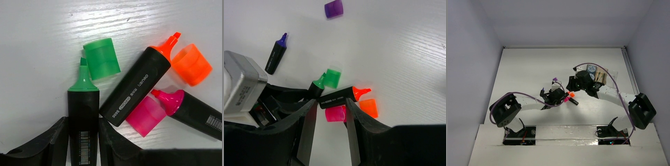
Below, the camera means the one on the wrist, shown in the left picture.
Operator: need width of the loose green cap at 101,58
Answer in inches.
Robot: ~1.0in
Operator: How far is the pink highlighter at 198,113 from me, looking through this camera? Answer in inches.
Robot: ~5.9in
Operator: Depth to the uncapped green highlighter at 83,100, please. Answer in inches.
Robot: ~5.2in
